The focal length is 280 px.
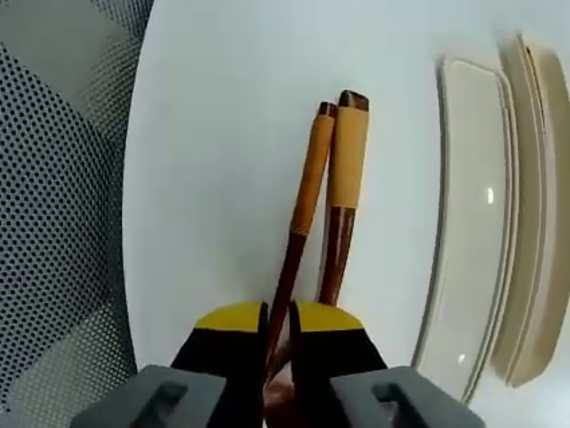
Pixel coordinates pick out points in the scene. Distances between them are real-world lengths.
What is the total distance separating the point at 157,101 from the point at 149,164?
1.32 inches

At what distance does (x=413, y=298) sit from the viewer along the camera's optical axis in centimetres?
13.3

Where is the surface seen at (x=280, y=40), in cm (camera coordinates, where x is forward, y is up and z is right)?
(13.0, 9.1, -0.1)

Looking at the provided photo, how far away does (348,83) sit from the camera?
0.131 meters

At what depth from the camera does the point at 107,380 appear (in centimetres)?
13.5

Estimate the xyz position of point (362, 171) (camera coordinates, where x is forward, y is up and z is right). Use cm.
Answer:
(13.1, 2.0, 3.7)

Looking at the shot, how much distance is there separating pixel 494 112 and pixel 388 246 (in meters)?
0.111

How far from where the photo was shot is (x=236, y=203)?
0.130 meters

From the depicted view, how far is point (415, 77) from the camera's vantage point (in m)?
0.132

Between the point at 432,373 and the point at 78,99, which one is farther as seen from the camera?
the point at 432,373

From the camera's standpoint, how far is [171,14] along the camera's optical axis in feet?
0.417

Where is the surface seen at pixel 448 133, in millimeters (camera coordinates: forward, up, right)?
(132, 41, 90)

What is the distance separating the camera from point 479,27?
0.134m

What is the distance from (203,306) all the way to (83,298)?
7.3 centimetres

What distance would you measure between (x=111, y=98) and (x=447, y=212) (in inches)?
7.80

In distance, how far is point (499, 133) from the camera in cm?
13.3

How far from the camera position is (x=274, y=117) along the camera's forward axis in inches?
5.12

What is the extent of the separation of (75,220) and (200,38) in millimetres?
121

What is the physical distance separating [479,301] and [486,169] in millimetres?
77
